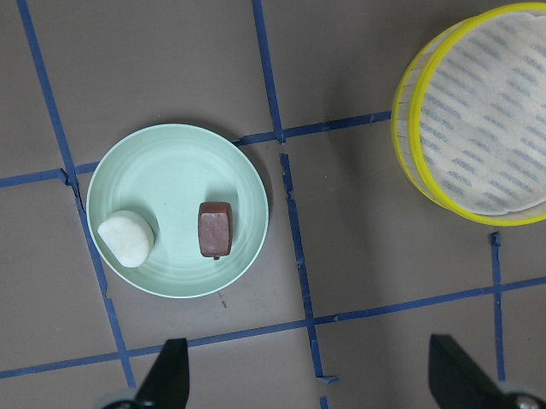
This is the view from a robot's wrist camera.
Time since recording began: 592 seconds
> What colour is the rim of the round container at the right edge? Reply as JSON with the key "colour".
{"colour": "yellow"}
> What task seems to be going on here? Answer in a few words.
moving small items between containers
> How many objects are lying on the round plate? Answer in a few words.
two objects
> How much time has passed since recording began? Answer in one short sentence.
592 seconds have passed since recording began.
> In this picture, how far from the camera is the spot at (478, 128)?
41.7 cm
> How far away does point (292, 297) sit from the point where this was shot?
48.8 cm
